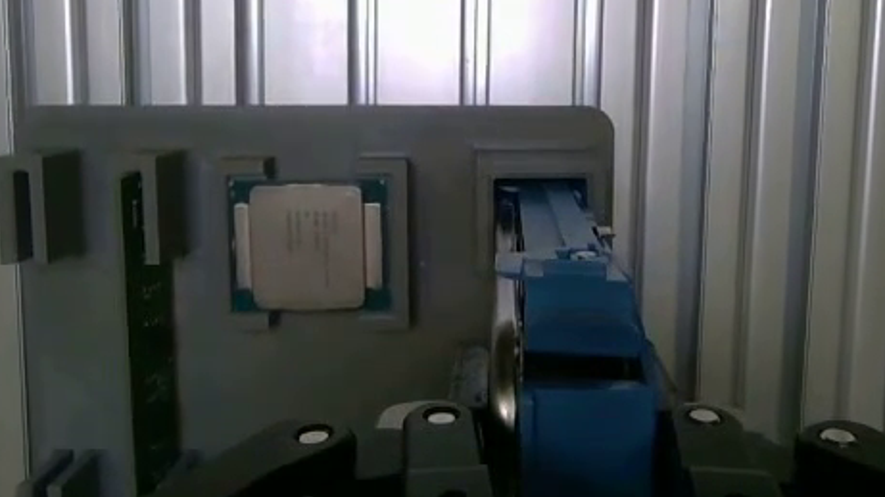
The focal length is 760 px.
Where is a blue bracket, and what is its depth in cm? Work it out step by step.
Pixel: (588, 390)
Edges: (523, 373), (655, 362)
Size in the image = sqrt((655 - 523)^2 + (373 - 362)^2) = 132 px
Physical size ≈ 2.2 cm
Depth = focal length * physical size / size in the image = 760 * 2.2 / 132 = 12.7 cm
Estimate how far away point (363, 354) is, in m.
0.265
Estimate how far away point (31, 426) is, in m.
0.271
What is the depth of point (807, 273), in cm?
27.4
